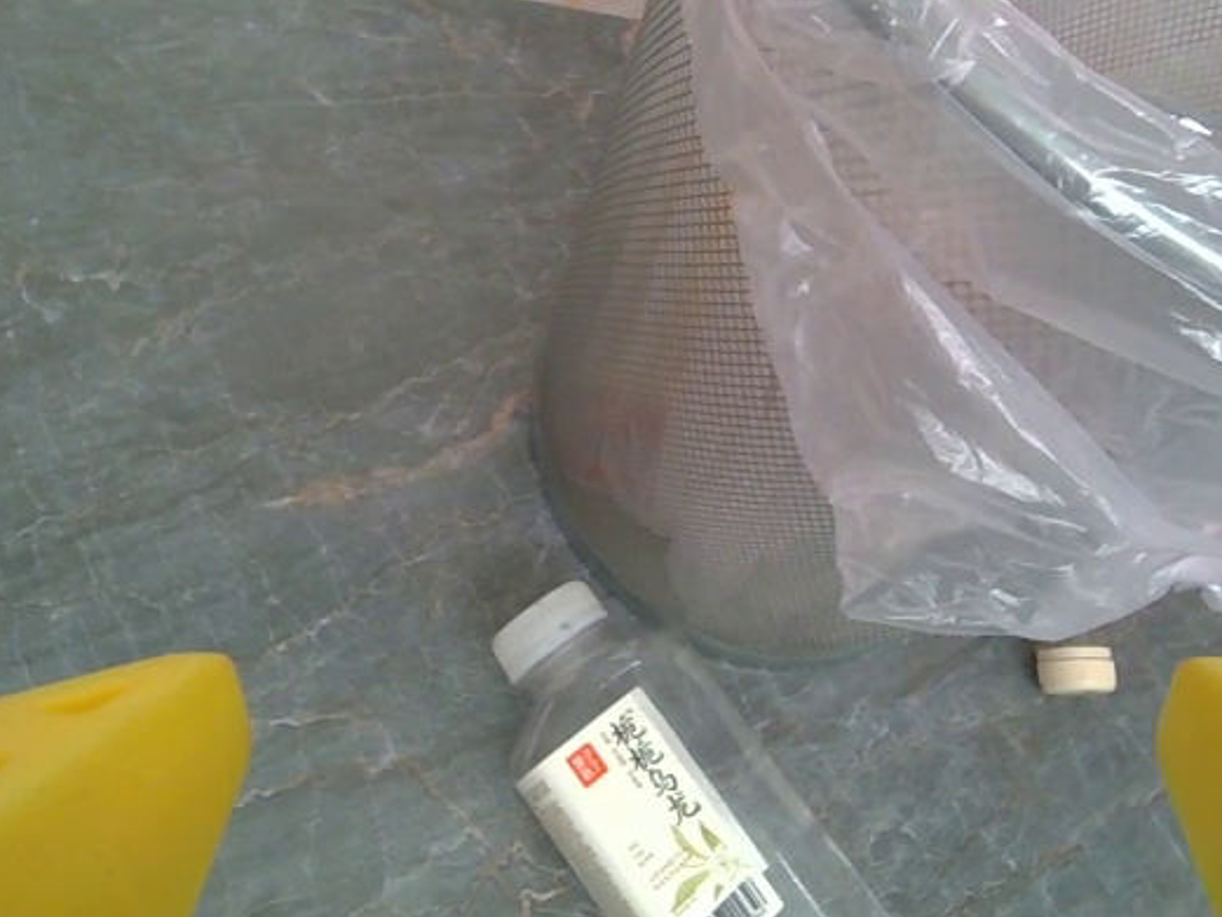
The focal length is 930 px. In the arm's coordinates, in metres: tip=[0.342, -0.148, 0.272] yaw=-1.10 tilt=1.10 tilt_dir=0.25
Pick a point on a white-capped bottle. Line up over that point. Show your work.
White-capped bottle: at (646, 777)
Spot straight below the gripper: (397, 893)
Error right in the image ≈ 0.066 m
Error up in the image ≈ 0.032 m
Image right, in the arm's axes = (cos(yaw), sin(yaw)) = (cos(-1.10), sin(-1.10)) = (0.454, -0.891)
Image up, in the arm's axes = (-sin(yaw), cos(yaw)) = (0.891, 0.454)
Move = error right × image right + error up × image up = 0.066 × (0.454, -0.891) + 0.032 × (0.891, 0.454) = (0.058, -0.044) m
Goal = tip + move = (0.342, -0.148) + (0.058, -0.044) = (0.400, -0.192) m
Distance to move = √(0.058² + (-0.044)²) = 0.073 m
Lined up before the move (within 0.02 m)? 0.073 ≥ 0.02, so no
